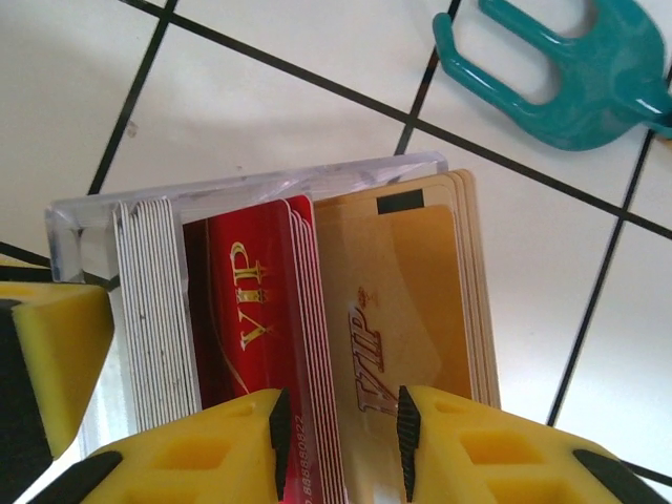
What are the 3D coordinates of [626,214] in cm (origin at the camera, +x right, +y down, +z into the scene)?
(12.4, -1.8, 17.5)

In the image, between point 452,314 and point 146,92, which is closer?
point 452,314

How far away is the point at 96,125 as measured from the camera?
14.9 cm

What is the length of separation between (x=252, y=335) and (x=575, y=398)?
0.147m

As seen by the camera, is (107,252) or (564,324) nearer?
(107,252)

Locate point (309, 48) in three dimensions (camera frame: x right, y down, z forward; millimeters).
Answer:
(-10, -80, 158)

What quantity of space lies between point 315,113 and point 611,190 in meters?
0.129

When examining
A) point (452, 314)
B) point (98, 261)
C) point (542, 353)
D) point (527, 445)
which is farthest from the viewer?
point (542, 353)

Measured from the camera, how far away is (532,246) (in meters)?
0.170

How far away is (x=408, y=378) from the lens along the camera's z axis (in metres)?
0.099

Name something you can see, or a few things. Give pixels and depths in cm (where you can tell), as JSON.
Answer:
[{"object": "red cards", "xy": [247, 305]}, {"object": "grey cards", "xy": [159, 305], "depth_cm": 9.8}]

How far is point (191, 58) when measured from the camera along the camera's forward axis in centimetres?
15.3

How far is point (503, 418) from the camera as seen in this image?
7.3 cm

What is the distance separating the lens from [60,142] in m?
0.147

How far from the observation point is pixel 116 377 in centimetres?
14.9

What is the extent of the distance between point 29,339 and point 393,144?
0.430ft

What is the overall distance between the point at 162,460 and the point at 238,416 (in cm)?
1.5

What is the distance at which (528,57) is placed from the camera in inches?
6.64
